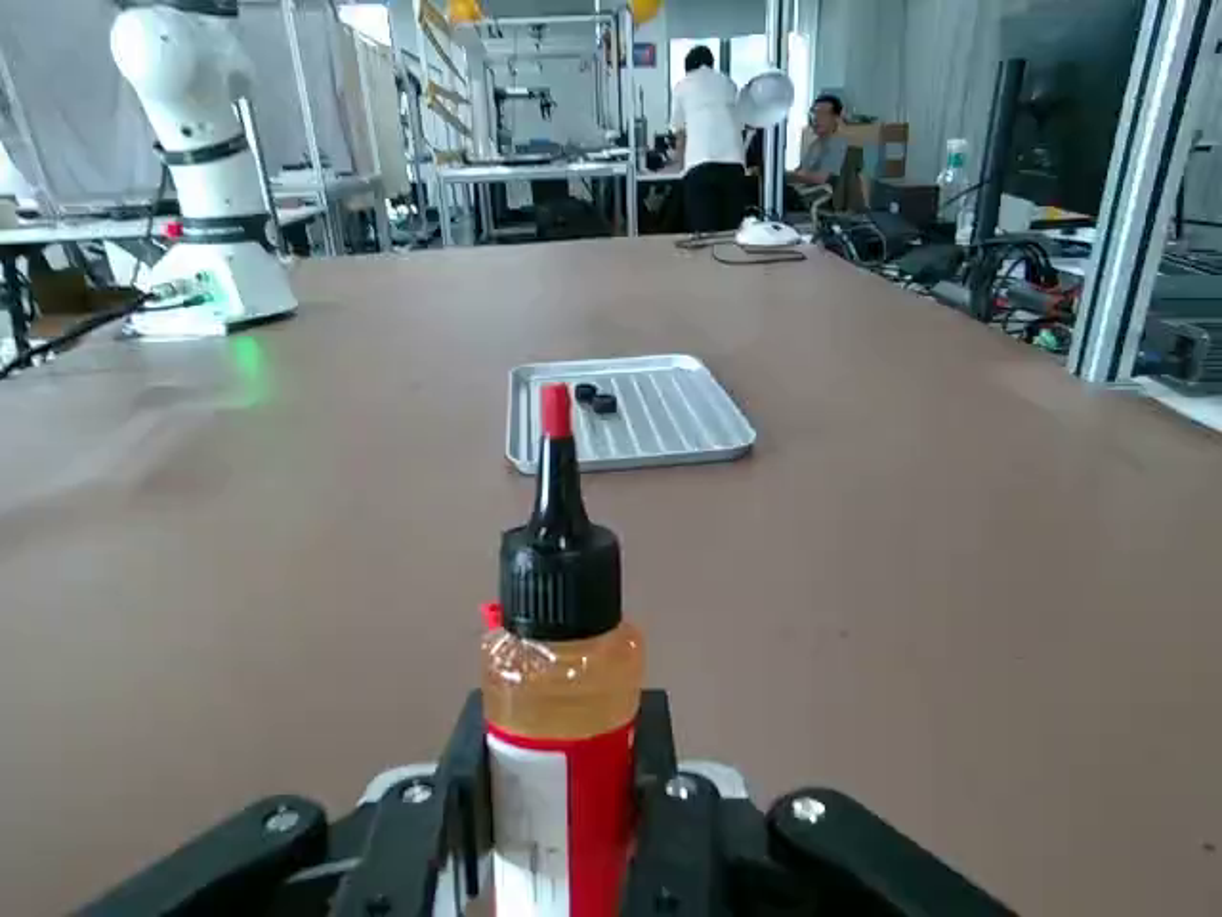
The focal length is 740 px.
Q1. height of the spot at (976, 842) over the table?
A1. 0 mm.

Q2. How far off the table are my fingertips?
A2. 128 mm.

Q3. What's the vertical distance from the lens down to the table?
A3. 241 mm.

